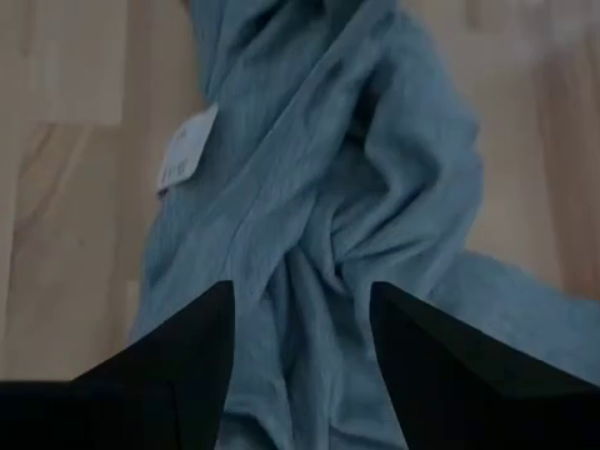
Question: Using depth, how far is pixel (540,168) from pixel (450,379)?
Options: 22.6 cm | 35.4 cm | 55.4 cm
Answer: 22.6 cm

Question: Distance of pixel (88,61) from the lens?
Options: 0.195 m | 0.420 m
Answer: 0.195 m

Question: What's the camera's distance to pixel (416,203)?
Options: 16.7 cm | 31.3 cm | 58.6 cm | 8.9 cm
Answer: 16.7 cm

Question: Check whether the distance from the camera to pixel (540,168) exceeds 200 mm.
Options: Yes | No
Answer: Yes

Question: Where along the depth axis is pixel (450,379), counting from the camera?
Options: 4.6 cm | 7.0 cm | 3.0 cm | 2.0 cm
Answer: 7.0 cm

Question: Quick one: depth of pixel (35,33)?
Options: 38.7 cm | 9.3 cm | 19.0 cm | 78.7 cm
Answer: 19.0 cm

